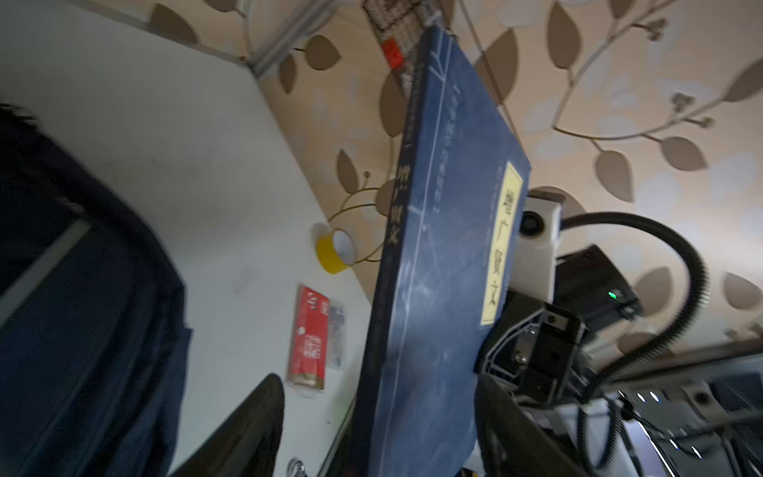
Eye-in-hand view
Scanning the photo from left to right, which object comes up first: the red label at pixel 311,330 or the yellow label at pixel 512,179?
The red label

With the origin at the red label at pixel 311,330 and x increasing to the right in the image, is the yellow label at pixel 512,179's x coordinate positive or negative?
Positive

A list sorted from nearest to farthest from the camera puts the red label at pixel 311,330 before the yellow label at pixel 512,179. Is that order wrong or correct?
Wrong

